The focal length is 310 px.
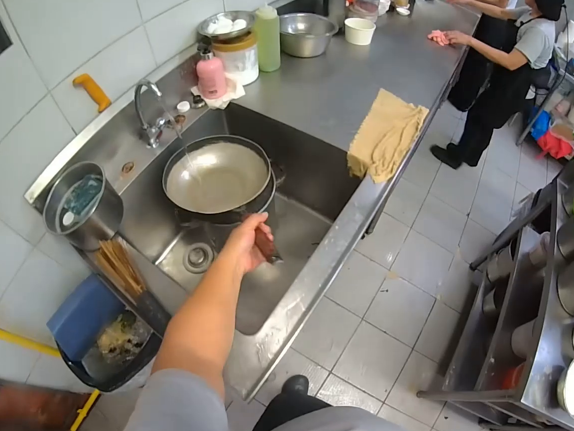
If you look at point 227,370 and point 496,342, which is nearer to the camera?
point 227,370

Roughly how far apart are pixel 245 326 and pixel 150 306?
43.4 cm

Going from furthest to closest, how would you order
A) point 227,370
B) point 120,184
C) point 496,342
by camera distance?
1. point 496,342
2. point 120,184
3. point 227,370

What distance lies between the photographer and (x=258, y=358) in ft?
1.783

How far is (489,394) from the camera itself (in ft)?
2.387

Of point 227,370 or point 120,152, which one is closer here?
point 227,370

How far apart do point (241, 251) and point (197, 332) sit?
0.699 feet

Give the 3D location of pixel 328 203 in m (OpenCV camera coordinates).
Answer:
(0.149, -0.043, 1.105)

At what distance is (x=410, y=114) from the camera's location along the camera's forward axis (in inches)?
34.50

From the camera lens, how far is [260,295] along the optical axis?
1049 millimetres

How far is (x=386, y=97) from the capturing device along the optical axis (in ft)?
3.046

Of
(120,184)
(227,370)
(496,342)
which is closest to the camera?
(227,370)

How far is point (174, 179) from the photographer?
32.60 inches

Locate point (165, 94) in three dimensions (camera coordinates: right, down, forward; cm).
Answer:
(-37.3, -37.8, 85.4)

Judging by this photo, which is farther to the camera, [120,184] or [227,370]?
[120,184]

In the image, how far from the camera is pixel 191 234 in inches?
40.60

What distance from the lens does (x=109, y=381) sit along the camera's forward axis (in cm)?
79.9

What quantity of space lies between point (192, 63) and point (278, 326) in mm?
805

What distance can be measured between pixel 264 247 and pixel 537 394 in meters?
0.785

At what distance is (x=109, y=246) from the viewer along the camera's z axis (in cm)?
61.3

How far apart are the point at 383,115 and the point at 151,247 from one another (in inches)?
33.48

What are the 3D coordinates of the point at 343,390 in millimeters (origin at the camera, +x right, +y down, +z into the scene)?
(264, 818, 1279)

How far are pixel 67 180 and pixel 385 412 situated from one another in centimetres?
157.4
